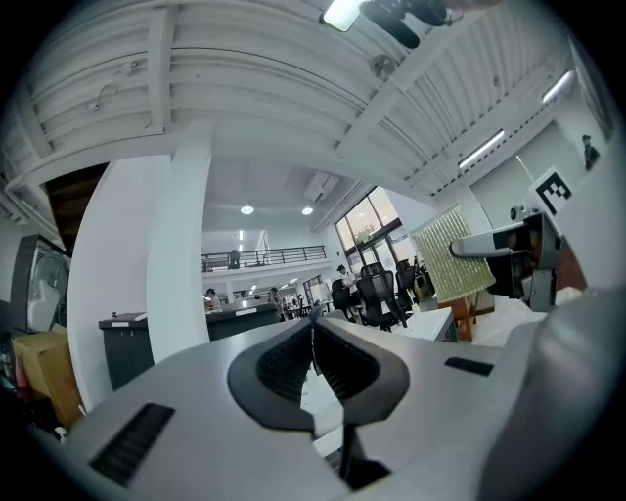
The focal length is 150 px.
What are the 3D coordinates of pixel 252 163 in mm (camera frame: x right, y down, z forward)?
(-1728, -2443, 3747)

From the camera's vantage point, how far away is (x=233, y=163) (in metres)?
3.534

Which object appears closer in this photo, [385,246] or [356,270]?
[385,246]

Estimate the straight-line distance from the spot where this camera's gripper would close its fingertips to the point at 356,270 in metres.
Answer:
6.785

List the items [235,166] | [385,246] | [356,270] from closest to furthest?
[235,166]
[385,246]
[356,270]

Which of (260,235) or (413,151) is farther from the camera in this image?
(260,235)

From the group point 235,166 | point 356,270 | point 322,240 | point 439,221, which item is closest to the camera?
point 439,221

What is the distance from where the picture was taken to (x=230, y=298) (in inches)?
199.67

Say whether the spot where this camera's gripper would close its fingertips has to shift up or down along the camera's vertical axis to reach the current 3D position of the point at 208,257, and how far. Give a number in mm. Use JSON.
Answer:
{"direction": "down", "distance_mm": 314}

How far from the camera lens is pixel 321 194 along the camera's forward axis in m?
5.702

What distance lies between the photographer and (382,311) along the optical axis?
1.722 meters

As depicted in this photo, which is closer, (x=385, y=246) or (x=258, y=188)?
(x=258, y=188)

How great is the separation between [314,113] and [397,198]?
430.4 centimetres

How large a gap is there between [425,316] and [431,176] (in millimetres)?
3373

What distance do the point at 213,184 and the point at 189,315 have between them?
4838 mm

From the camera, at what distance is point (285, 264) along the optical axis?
6.268m

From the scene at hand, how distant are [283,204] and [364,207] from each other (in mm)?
3370

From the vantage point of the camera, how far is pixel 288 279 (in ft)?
21.890

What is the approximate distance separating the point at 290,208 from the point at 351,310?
16.437 ft

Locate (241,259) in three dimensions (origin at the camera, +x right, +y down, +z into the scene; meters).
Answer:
(-3.015, 0.466, 5.845)

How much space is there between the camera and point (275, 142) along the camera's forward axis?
3.842 ft

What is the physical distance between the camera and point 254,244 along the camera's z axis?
636.7 cm

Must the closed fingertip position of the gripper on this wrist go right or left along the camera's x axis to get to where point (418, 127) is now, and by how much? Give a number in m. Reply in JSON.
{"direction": "right", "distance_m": 1.459}

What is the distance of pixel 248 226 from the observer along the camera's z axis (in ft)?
20.039

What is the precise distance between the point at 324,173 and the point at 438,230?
529.7cm

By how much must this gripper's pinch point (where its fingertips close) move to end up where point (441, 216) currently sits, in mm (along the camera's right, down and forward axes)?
(181, -100, 65)

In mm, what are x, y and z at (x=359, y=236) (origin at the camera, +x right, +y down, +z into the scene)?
(2040, -547, 6323)
